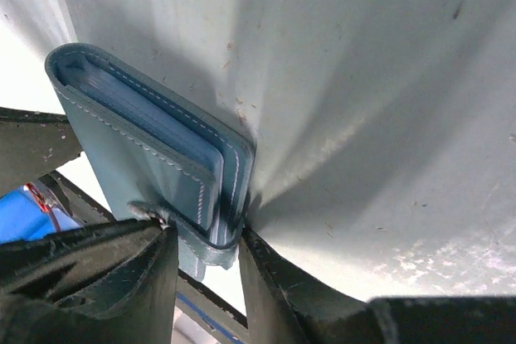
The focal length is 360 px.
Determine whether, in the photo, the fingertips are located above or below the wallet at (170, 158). below
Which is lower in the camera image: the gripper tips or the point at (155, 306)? the point at (155, 306)
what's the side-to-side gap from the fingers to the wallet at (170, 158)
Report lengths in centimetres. 1.1 centimeters left
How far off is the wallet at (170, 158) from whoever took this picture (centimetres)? around 10.3 centimeters
